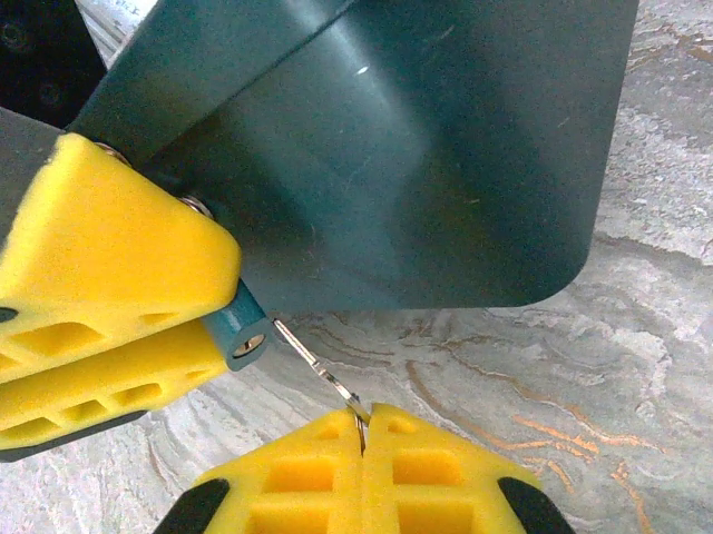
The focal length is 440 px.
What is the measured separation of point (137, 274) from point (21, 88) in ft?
0.31

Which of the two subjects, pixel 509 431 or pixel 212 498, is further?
pixel 509 431

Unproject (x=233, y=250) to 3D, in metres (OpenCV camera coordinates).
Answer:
(-0.026, -0.003, 0.089)

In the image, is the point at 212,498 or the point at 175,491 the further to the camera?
the point at 175,491

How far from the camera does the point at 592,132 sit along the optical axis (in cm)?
8.6

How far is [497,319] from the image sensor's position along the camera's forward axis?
142mm

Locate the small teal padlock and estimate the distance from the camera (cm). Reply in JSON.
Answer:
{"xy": [240, 329], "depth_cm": 8.7}

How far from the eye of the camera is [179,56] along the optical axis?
66 millimetres

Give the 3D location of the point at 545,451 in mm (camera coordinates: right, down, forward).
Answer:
(51, 50, 117)

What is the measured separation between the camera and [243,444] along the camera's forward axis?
0.17 meters

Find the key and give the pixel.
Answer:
(318,368)

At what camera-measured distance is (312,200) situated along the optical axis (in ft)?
0.27

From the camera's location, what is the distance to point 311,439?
0.08 metres

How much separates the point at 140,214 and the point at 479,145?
0.06 m

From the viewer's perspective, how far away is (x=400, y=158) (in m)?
0.07

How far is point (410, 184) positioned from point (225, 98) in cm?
3.3

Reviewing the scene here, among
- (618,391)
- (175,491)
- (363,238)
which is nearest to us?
(363,238)

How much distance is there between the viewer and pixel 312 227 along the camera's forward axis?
0.294ft
